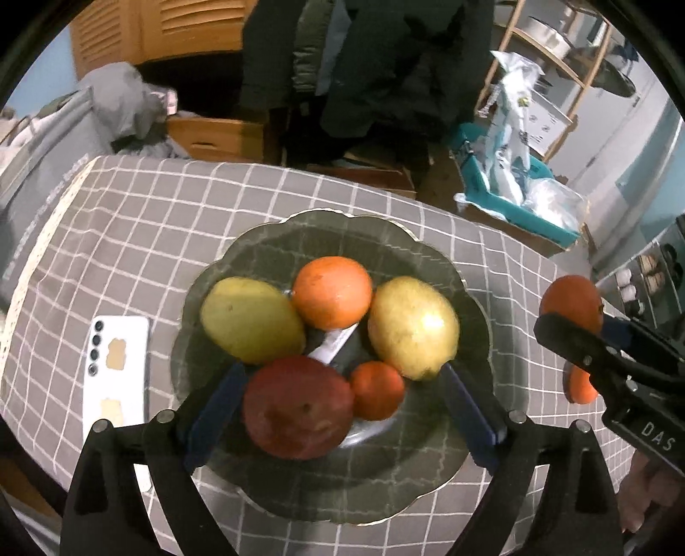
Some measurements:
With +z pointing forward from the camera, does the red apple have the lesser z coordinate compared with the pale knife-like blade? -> yes
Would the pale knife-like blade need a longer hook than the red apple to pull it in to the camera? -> yes
